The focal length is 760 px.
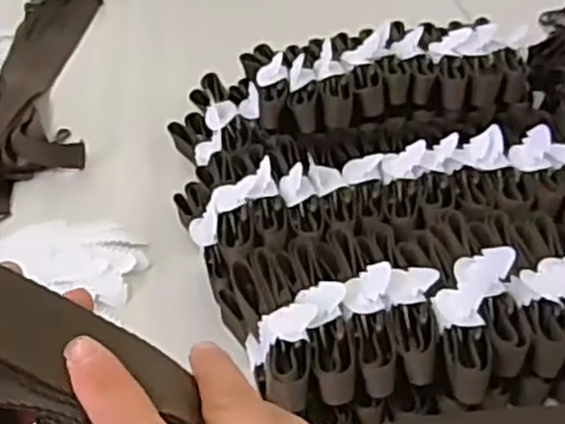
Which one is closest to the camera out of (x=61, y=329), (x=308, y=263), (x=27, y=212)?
(x=61, y=329)

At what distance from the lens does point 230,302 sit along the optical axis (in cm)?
76.0

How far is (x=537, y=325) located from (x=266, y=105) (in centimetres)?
43.4

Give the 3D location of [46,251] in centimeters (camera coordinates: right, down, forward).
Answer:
(-28.4, 4.8, 88.7)

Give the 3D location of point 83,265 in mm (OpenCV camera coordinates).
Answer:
(-230, 62, 855)

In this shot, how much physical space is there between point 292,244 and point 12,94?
0.635 metres

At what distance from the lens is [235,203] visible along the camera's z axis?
833mm

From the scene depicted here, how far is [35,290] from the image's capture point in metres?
0.251

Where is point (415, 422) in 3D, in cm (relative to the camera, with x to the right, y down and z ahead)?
(11.7, 18.6, 66.6)

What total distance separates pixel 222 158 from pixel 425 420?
414 millimetres

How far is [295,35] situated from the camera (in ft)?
4.613

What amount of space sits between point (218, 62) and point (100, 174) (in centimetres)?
38.1

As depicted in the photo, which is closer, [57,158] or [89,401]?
[89,401]

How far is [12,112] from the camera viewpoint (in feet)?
3.697

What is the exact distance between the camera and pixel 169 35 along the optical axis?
1.435 metres

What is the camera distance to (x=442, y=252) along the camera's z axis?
2.460ft

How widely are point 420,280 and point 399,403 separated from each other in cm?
11.5

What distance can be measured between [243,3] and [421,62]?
647 mm

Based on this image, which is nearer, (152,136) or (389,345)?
(389,345)

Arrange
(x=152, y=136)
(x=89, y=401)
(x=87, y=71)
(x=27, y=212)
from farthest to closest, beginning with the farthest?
(x=87, y=71) → (x=152, y=136) → (x=27, y=212) → (x=89, y=401)

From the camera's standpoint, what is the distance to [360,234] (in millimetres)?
794

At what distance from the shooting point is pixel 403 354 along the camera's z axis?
0.664 meters

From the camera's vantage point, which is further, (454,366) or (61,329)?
(454,366)
